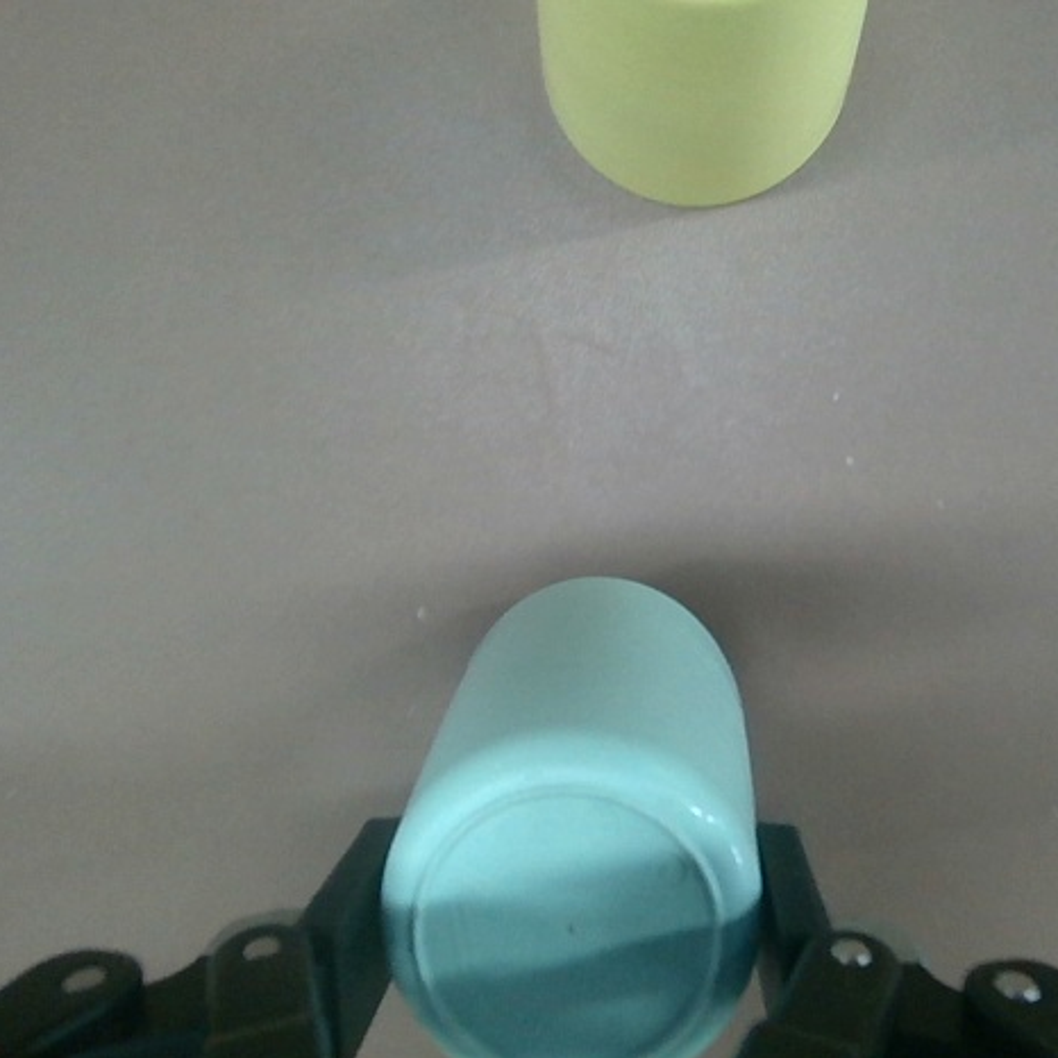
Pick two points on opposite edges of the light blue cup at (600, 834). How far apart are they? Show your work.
Real size ≈ 5.0 cm
Edges: (398, 834), (752, 834)
Apparent size = 752 − 398 = 354 px
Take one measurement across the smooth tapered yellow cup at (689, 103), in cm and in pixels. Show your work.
Real size ≈ 6.5 cm
Edges: (552, 103), (841, 103)
Apparent size = 841 − 552 = 289 px
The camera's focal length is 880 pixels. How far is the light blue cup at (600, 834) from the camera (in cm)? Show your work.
Depth = focal length × real size / apparent size = 880 × 5.0 / 354 = 12.4 cm
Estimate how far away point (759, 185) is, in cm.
20.7
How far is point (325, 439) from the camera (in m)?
0.22
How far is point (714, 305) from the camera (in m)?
0.22
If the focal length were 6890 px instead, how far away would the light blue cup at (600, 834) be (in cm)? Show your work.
Depth = focal length × real size / apparent size = 6890 × 5.0 / 354 = 97.3 cm
